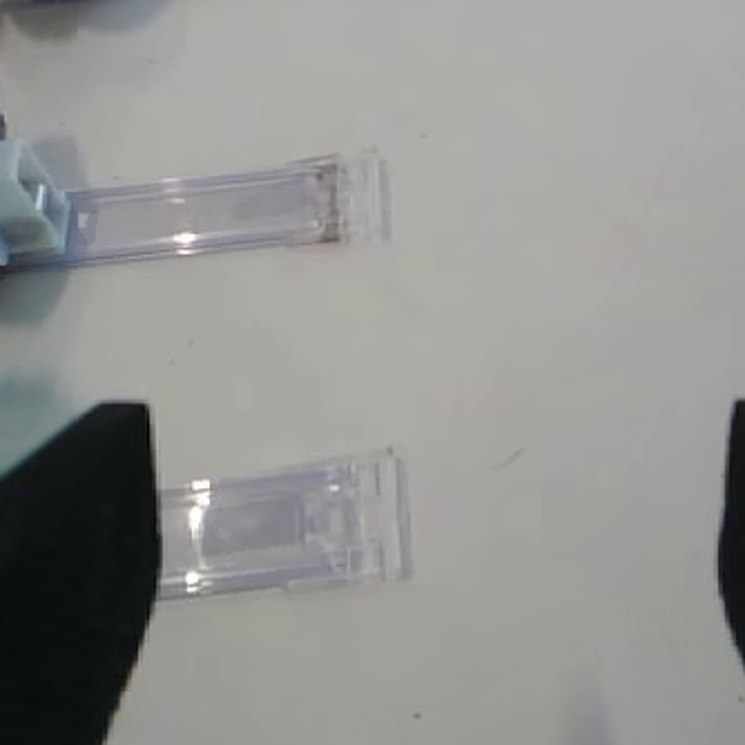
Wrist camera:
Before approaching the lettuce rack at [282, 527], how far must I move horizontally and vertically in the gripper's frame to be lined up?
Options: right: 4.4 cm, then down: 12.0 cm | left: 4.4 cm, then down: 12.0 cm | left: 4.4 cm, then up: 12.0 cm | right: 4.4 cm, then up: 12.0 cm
left: 4.4 cm, then down: 12.0 cm
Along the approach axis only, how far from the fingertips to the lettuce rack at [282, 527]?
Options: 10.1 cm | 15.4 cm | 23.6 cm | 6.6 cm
15.4 cm
